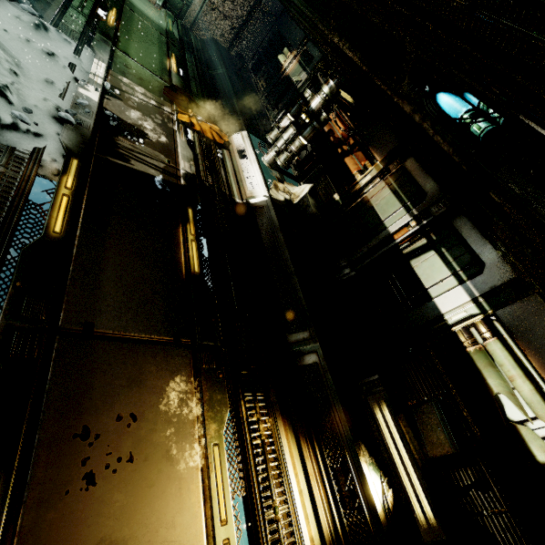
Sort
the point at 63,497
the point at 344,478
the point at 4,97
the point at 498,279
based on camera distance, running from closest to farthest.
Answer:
the point at 63,497 → the point at 4,97 → the point at 498,279 → the point at 344,478

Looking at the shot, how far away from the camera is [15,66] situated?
396 centimetres

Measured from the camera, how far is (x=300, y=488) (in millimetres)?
3438

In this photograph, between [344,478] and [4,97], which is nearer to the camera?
[4,97]

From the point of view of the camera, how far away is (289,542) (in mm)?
2981

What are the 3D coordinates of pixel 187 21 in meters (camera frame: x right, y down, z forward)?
(-3.56, -10.45, 11.97)

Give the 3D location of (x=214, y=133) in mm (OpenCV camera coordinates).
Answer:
(-1484, -3549, 7373)

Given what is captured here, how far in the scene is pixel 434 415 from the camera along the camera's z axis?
4083 millimetres

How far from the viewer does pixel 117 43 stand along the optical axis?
6.86 m

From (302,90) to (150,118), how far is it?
6364 mm

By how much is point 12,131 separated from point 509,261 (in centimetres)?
708

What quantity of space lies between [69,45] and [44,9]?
1.05 metres

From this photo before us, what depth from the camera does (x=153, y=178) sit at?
4.87m

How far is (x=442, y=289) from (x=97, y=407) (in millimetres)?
5375

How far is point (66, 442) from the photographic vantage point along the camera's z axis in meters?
2.27

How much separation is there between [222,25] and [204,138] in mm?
9049

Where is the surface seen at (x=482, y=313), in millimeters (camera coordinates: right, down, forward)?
(3350, 657, 4714)

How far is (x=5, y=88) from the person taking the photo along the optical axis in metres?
3.51

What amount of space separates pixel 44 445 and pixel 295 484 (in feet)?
8.61

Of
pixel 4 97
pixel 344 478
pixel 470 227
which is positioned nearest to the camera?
pixel 4 97

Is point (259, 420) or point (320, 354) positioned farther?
point (320, 354)

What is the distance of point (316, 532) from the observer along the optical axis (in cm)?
327
